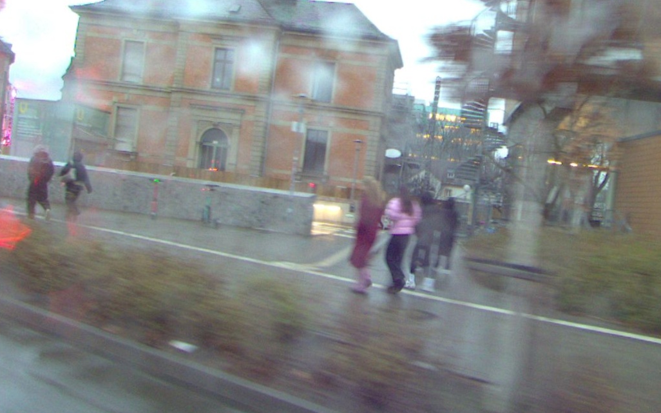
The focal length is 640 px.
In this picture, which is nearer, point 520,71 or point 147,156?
point 520,71

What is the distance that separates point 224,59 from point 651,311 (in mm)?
34472

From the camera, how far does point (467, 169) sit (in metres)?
34.7

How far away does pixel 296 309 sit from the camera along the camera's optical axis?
6.55 m

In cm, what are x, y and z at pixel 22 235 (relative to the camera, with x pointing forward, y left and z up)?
(856, 394, -36)

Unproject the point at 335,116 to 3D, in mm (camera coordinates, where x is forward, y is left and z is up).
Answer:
(39290, -418, 5351)

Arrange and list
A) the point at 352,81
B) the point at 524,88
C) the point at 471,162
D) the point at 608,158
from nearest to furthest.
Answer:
the point at 524,88 → the point at 608,158 → the point at 471,162 → the point at 352,81

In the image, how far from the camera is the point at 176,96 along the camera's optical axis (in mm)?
40213

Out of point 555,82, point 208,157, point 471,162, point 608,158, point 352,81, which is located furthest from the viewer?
point 208,157

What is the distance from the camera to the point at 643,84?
4.55 meters

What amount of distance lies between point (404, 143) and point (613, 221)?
109ft

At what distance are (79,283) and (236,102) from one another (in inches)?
1324

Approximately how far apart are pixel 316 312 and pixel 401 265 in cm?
364

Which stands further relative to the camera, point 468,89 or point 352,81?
point 352,81

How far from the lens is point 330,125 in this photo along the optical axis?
39391mm

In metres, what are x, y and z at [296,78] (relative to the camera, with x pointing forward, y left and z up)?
(39.79, 2.03, 7.62)

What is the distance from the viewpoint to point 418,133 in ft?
242

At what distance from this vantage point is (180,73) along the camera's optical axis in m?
40.2

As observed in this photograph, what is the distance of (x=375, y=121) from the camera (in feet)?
127

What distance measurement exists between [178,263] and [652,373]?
215 inches

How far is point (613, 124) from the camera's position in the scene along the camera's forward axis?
47.9 feet

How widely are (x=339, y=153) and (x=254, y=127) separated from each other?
537 cm

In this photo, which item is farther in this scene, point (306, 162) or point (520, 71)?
point (306, 162)
